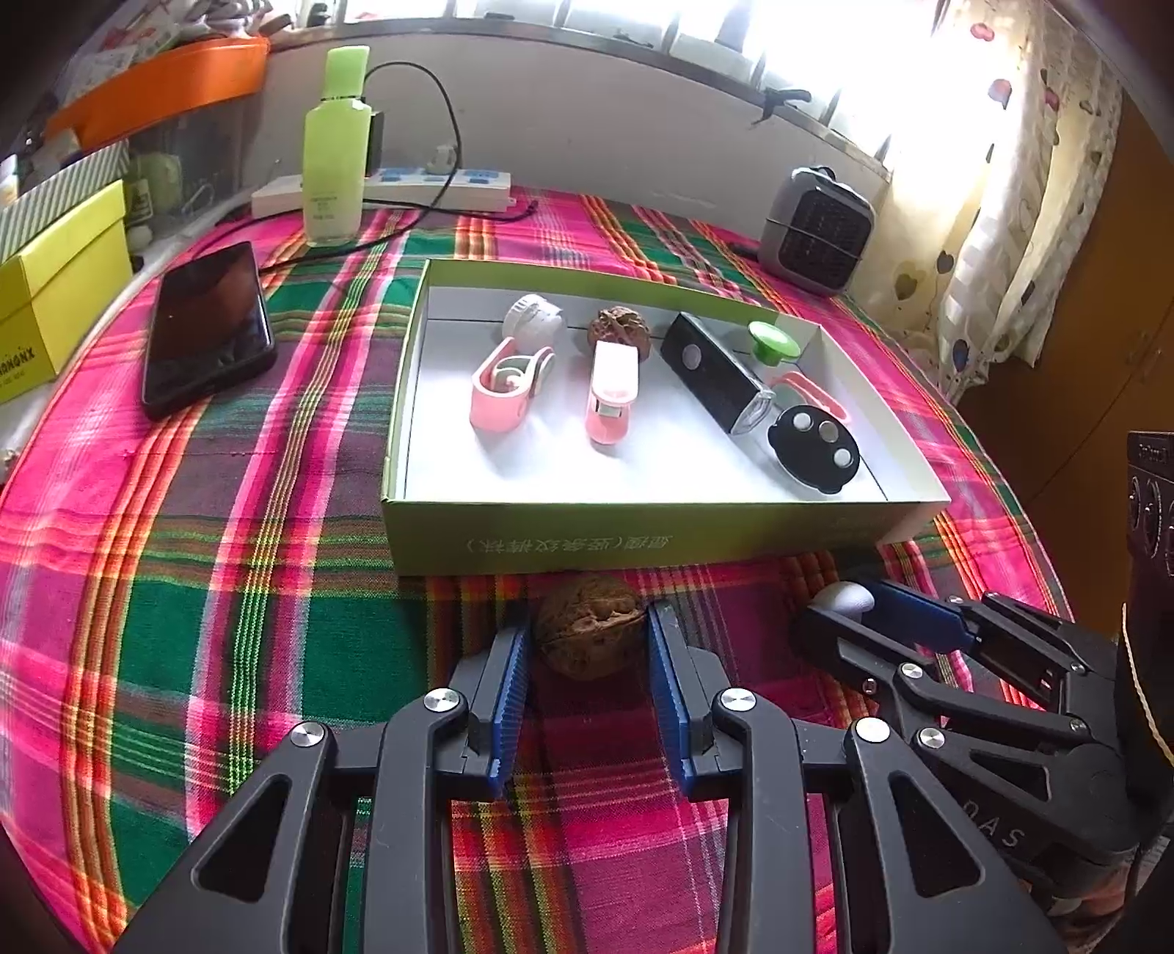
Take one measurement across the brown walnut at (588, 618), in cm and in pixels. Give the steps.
Actual size ≈ 2.9 cm
Opposite edges: (581, 681), (594, 573)
Size in the image = sqrt((594 - 581)^2 + (681 - 573)^2) = 109 px
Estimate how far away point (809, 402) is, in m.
0.219
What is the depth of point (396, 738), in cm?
6.6
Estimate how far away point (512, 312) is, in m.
0.187
